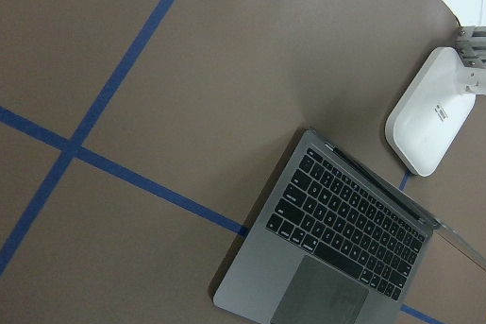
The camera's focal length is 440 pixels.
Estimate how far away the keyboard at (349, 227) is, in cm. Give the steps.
Real span ~ 10.1 cm
Edges: (330, 263), (369, 193)
Span in the image = sqrt((369 - 330)**2 + (263 - 193)**2) = 80 px
Depth = focal length * real span / span in the image = 440 * 10.1 / 80 = 55.5 cm
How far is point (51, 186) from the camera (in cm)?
35.0
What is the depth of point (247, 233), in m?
0.469
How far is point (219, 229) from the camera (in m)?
0.448
